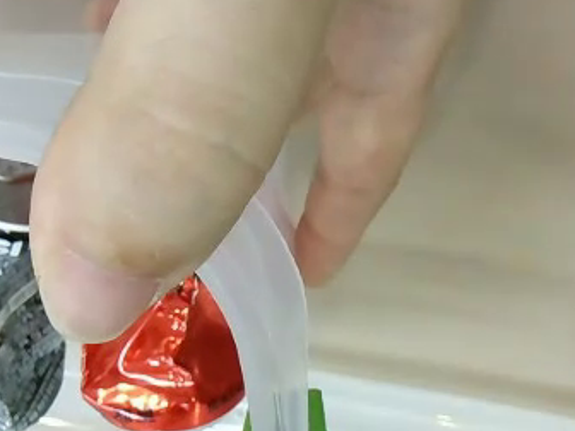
1. Estimate how far from the lens point column 557, row 33 is.
about 9.6 inches
2. Camera-to-point column 476, row 108 range?
about 10.7 inches
3. Which sits in front relative to the camera, point column 553, row 247 or point column 392, row 430?
point column 553, row 247
4. farther from camera: point column 497, row 77 than point column 447, row 274? (yes/no)
no
5. What's the camera depth reading for point column 498, row 296?
about 12.4 inches
